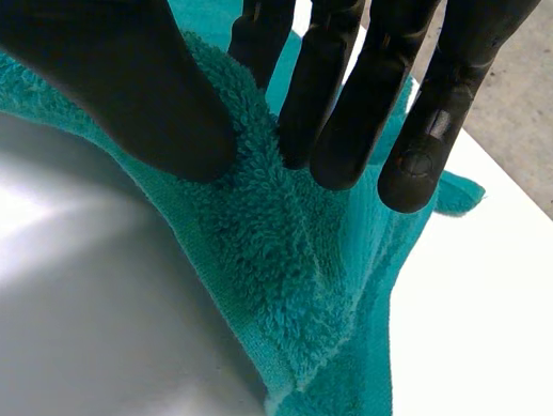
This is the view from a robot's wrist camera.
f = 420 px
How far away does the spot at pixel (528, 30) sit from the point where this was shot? 54.0 centimeters
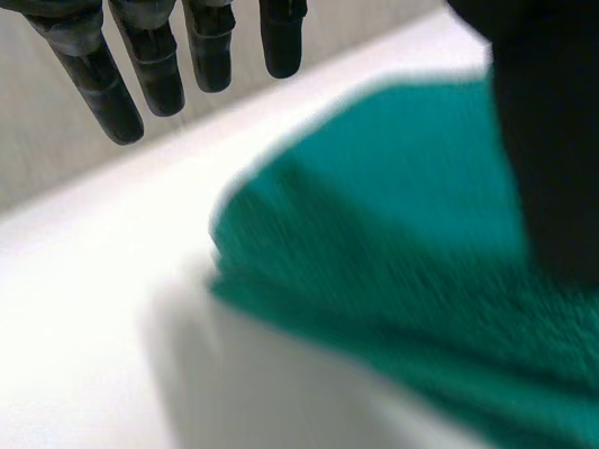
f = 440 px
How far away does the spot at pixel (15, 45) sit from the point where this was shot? 51.3 centimeters
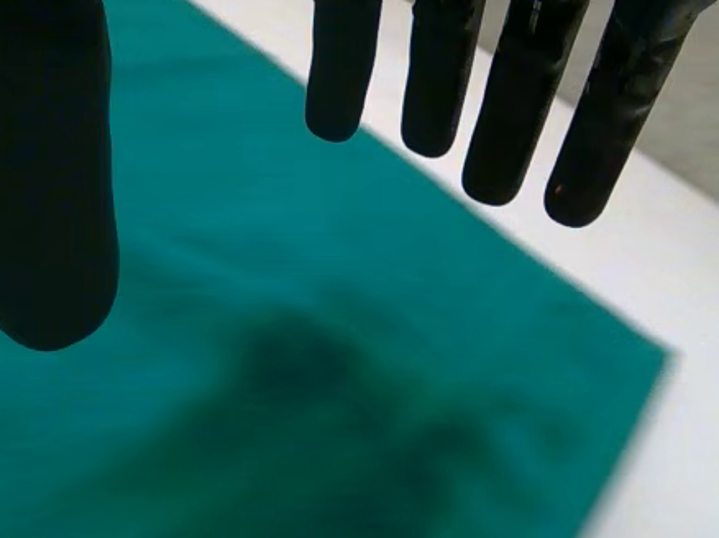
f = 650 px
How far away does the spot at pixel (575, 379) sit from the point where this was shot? 41.3 centimeters
